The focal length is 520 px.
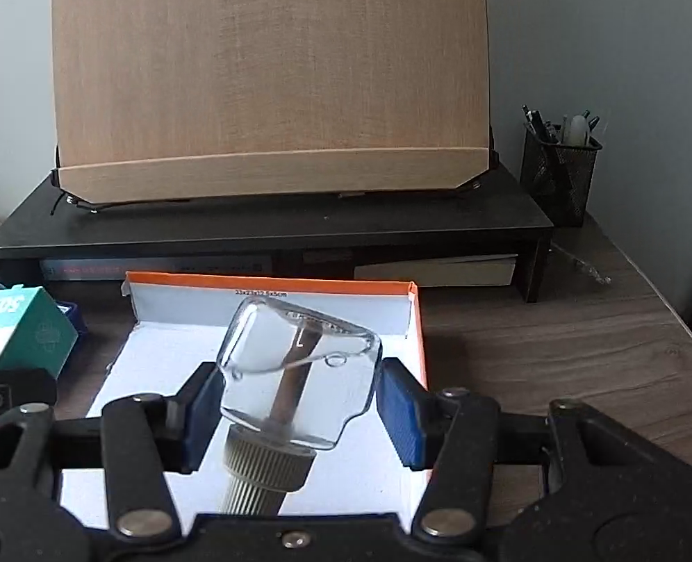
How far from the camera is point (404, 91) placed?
0.421 m

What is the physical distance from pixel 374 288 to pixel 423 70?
0.192m

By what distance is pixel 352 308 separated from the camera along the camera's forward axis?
0.396 metres

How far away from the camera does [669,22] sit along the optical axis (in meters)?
0.509

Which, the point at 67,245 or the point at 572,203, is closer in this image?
the point at 67,245

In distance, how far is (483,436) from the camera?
3.20 inches

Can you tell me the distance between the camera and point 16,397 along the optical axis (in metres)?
0.139

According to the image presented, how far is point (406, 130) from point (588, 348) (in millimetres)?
241

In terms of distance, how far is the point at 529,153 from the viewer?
56.1 cm

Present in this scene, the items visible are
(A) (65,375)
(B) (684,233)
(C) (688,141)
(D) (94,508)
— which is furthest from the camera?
(B) (684,233)

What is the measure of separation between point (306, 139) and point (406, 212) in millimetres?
105

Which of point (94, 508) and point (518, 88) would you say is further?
point (518, 88)

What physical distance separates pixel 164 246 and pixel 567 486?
0.373m

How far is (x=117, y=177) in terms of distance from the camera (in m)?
0.414

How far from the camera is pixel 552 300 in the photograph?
450 mm

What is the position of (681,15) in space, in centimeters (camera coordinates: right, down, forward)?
(45.0, -33.1, 50.3)

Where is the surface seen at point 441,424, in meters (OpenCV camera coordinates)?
(0.019, 0.029, 0.100)

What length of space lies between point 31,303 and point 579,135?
0.520 meters

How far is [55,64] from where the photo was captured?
0.387m

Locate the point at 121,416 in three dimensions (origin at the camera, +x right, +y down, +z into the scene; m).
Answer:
(-0.040, 0.025, 0.085)

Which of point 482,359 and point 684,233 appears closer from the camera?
point 482,359

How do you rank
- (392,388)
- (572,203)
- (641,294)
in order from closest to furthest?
(392,388) → (641,294) → (572,203)

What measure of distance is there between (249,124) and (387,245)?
156mm
